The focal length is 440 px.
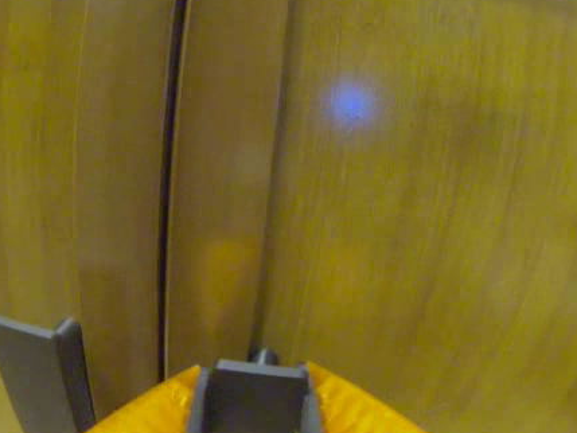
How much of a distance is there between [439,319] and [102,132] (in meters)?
0.149

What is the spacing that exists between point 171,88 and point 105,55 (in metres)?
0.027

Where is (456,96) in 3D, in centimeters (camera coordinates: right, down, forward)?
(5.7, -4.5, 13.2)

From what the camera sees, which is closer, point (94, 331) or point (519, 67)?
point (519, 67)

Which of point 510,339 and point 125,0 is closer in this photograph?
point 125,0

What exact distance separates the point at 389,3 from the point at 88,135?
0.114 meters

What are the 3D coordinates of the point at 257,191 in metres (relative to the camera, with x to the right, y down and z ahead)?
(-0.010, -0.009, 0.143)

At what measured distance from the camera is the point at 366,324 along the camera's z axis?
0.532 feet

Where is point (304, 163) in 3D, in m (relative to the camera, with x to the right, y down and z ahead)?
(0.005, -0.020, 0.141)

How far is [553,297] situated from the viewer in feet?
0.517

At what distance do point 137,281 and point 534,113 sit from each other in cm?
16.1

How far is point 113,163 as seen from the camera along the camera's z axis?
0.452 feet

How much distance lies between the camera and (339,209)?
14.7 centimetres

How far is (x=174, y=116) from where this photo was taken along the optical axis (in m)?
0.135

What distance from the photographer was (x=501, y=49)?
0.126m

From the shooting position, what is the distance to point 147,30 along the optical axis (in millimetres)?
124

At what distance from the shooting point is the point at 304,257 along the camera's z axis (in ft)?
0.501

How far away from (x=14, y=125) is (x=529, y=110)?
191 mm

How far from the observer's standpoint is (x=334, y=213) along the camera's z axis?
147 millimetres
